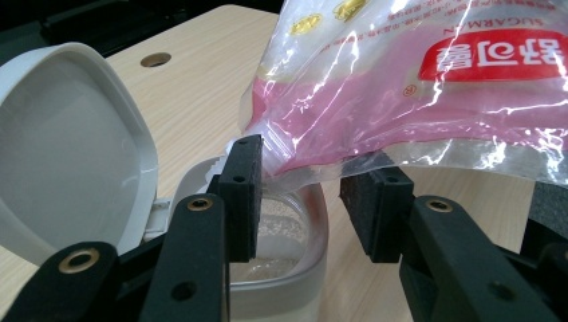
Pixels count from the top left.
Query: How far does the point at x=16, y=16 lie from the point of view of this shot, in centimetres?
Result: 131.0 centimetres.
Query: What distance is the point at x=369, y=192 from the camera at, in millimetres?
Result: 87 millimetres.
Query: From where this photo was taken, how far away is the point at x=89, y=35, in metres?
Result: 1.075 metres.
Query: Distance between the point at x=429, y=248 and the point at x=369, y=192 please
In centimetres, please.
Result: 2.6 centimetres.
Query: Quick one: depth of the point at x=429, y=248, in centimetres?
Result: 6.5 centimetres.
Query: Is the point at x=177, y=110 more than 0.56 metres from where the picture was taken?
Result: No.
